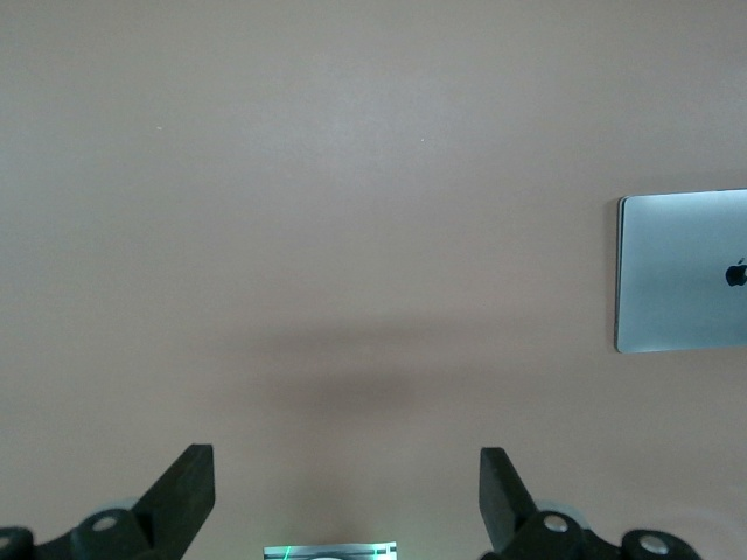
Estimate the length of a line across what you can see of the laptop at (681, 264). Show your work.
True span ≈ 20.8 cm
Opposite edges: (681, 194), (681, 349)
Span in pixels = 349 − 194 = 155 px
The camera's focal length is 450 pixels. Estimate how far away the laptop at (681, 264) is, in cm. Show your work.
Distance = focal length × true span ÷ span in pixels = 450 × 20.8 ÷ 155 = 60.4 cm
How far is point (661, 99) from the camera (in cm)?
56.3
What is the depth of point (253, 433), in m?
0.630
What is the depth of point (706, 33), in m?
0.551
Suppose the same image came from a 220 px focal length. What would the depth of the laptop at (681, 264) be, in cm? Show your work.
Distance = focal length × true span ÷ span in pixels = 220 × 20.8 ÷ 155 = 29.5 cm
